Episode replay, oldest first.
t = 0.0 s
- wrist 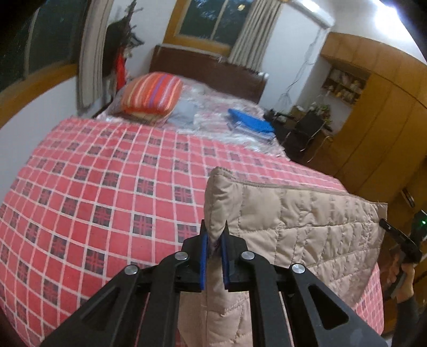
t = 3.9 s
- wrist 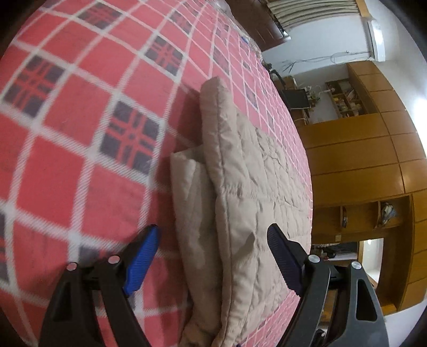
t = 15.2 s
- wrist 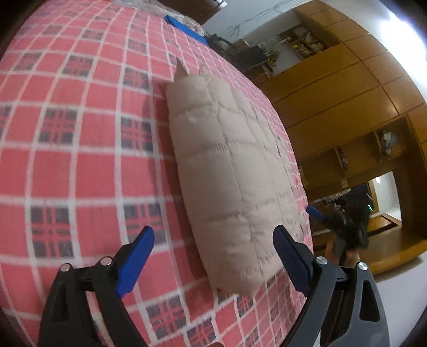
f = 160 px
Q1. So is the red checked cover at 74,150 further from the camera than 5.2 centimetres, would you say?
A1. yes

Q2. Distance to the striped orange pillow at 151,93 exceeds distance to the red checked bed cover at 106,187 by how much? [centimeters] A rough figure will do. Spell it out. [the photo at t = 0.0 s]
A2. sixty-nine centimetres

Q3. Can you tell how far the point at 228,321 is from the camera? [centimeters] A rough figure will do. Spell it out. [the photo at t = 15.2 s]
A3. fifteen centimetres

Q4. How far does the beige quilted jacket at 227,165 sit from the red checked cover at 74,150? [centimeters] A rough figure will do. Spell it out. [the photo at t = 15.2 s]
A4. fourteen centimetres

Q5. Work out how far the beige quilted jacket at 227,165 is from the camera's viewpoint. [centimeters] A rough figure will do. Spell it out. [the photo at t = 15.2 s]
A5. sixteen centimetres

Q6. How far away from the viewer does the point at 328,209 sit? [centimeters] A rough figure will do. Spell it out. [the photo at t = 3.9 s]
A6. one hundred fifty-three centimetres

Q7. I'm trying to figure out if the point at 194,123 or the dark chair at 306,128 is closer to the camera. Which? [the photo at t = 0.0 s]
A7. the point at 194,123

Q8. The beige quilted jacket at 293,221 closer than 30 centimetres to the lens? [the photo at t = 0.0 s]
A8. yes

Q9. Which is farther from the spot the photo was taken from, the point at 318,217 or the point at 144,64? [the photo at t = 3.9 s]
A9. the point at 318,217

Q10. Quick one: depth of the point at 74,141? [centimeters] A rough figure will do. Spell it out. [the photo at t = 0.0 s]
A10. thirty-eight centimetres

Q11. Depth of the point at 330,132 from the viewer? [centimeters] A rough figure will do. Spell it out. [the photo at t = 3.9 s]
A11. one hundred sixty-one centimetres

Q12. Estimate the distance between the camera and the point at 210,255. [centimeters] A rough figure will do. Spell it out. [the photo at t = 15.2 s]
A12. fifteen centimetres

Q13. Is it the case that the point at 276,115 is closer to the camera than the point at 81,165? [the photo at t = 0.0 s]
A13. no

